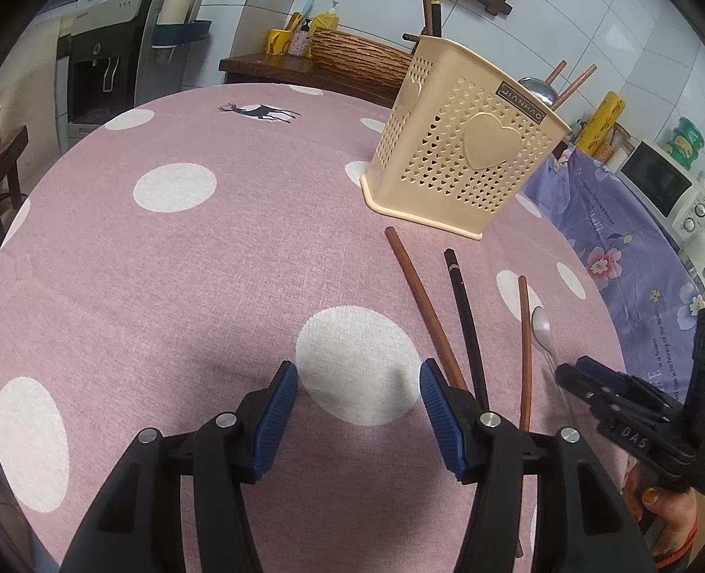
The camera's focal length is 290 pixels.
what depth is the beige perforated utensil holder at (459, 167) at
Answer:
204 millimeters
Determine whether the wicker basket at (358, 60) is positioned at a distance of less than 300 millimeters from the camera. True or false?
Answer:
false
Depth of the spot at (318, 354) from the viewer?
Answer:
138 millimeters
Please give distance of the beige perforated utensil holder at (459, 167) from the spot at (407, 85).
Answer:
81 millimeters
